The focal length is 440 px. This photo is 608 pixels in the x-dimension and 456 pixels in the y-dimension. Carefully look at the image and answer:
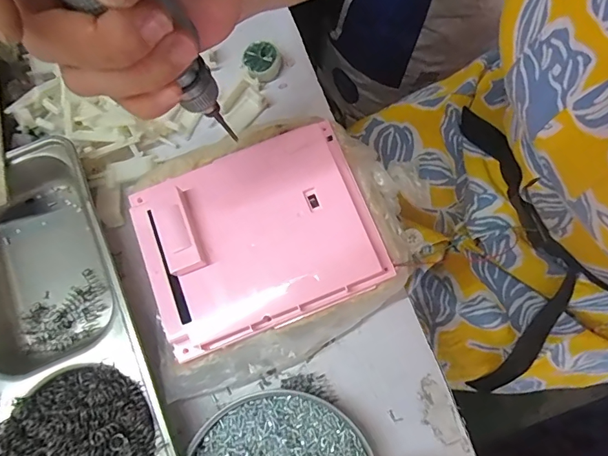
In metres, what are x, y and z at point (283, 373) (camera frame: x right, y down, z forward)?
(-0.015, 0.110, 0.330)

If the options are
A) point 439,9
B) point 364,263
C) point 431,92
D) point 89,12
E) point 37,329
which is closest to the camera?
point 89,12

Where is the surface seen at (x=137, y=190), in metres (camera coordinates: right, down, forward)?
(-0.125, -0.028, 0.333)

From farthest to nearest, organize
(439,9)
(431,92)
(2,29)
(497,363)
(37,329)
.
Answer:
(439,9)
(431,92)
(497,363)
(37,329)
(2,29)

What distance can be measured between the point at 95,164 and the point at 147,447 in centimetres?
22.7

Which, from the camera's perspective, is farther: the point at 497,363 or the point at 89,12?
the point at 497,363

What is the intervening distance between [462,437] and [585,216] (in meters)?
0.177

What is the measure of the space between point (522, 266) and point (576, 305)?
0.057 metres

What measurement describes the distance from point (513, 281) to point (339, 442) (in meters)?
0.222

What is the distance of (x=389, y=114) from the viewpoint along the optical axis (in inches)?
18.23

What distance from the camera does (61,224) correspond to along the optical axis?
0.372 meters

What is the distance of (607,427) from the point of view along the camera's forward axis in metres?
0.754

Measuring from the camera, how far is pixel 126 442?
0.932 feet

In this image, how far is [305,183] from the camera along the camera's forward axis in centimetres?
31.3

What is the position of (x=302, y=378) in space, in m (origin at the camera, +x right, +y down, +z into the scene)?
(-0.001, 0.113, 0.329)

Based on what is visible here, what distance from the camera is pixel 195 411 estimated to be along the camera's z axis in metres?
0.326

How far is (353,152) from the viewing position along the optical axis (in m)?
0.339

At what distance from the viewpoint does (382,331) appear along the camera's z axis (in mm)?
335

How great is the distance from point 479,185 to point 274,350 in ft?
0.785

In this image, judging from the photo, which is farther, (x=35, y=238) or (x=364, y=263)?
(x=35, y=238)

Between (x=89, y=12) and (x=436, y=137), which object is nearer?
(x=89, y=12)

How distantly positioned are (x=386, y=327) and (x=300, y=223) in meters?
0.107

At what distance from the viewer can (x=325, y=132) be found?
33.4 centimetres
